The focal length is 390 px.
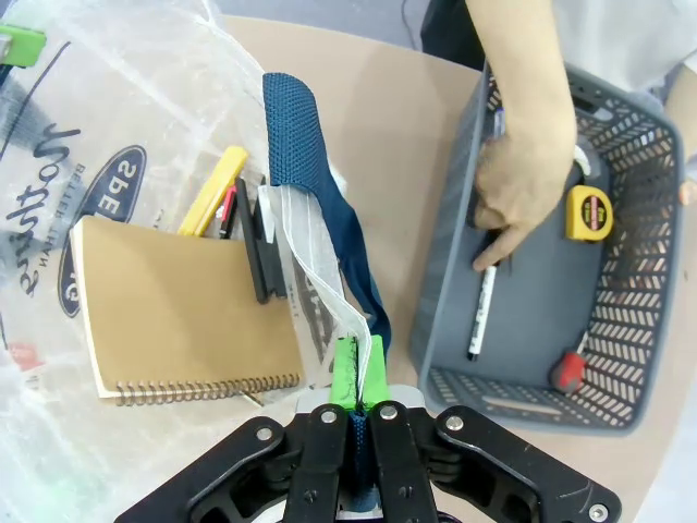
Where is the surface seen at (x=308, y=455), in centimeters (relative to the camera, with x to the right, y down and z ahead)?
(-0.9, 4.4, 8.5)

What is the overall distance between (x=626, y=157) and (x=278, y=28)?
0.436 meters

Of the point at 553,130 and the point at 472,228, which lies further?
the point at 472,228

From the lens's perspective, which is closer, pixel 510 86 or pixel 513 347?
pixel 510 86

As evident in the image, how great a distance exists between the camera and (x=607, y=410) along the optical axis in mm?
333

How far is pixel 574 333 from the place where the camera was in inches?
16.09

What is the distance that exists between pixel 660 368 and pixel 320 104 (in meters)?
0.554

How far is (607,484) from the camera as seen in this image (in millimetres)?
400

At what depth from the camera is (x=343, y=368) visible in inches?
5.05

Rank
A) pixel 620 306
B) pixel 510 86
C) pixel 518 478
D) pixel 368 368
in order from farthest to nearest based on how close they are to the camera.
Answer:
pixel 620 306, pixel 510 86, pixel 368 368, pixel 518 478

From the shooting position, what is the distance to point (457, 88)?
1.356 feet

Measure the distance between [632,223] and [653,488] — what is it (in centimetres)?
40.6

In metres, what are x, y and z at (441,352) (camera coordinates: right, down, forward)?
(0.097, 0.087, 0.401)

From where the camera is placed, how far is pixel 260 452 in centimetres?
8.7

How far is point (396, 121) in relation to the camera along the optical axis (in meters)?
0.416

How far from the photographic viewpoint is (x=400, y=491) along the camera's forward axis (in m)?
0.072

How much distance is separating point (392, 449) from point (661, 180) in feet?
1.359
